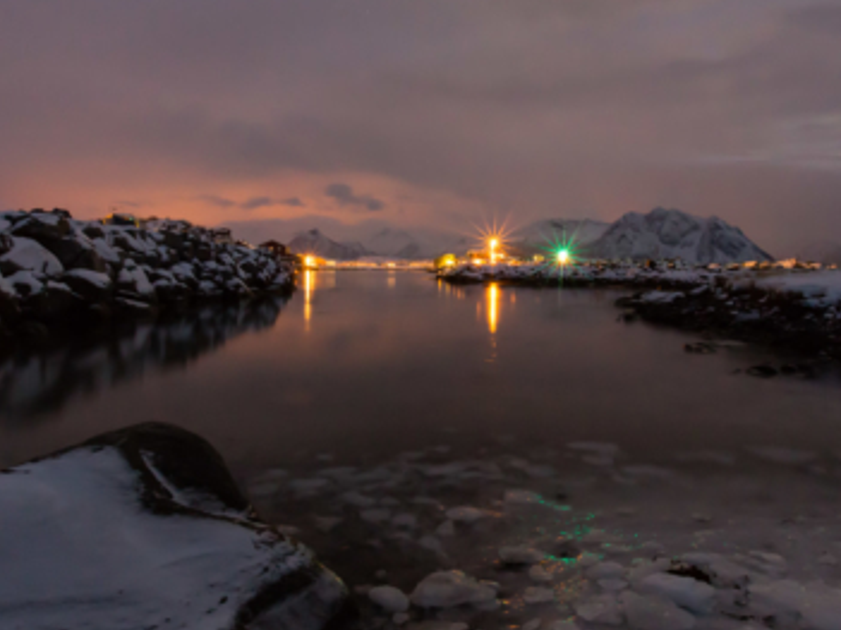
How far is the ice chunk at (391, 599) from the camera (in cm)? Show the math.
Edge pixels: (371, 586), (408, 609)
Physical span ≈ 30.7 cm
Span in pixels = sqrt((408 - 371)^2 + (609 - 586)^2) = 44 px
Focal length ≈ 550 px
Distance = focal length * physical span / span in pixels = 550 * 30.7 / 44 = 383.8 cm
